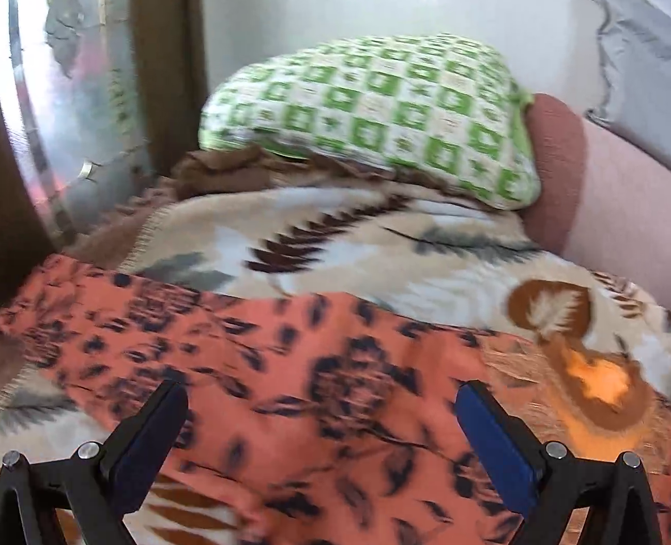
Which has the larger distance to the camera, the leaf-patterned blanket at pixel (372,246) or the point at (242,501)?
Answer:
The leaf-patterned blanket at pixel (372,246)
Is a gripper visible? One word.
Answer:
Yes
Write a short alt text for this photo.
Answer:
A robot gripper reaches over a coral floral garment spread on a bed with a leaf-patterned blanket.
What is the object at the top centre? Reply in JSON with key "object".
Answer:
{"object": "pillow"}
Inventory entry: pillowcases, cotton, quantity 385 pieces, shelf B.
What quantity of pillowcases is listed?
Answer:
385 pieces
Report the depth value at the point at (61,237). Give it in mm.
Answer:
548 mm
